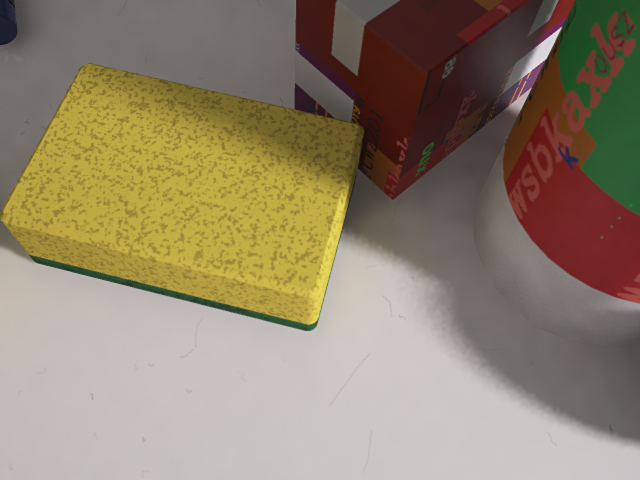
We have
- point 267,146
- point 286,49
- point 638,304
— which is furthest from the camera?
point 286,49

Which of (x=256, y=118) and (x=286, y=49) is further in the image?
(x=286, y=49)

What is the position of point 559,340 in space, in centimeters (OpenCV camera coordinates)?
(8.6, 3.6, 23.5)

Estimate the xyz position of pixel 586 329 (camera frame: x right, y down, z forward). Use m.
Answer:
(0.091, 0.031, 0.224)

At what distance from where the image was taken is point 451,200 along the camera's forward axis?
0.261 metres

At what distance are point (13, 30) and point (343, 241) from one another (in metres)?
0.169

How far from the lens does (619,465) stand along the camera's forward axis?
216 millimetres

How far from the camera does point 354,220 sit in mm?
254

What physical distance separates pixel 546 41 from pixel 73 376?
214 millimetres

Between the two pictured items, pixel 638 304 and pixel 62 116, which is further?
pixel 62 116

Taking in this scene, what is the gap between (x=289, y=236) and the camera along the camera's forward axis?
21.2 centimetres

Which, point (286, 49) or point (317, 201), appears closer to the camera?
point (317, 201)

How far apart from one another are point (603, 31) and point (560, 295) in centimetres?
9.3

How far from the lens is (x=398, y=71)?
0.670 ft

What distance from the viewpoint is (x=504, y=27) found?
212 millimetres

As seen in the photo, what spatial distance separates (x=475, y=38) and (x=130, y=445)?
0.555ft

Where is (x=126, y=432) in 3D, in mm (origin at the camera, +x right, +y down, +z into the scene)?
(-63, 63, 214)

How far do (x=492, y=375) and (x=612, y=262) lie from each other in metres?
0.063

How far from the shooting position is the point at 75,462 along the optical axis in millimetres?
209

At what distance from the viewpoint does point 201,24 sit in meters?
0.298

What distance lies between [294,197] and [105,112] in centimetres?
7.5

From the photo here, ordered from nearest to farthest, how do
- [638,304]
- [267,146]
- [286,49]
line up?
[638,304], [267,146], [286,49]

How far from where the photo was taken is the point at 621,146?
0.515 ft
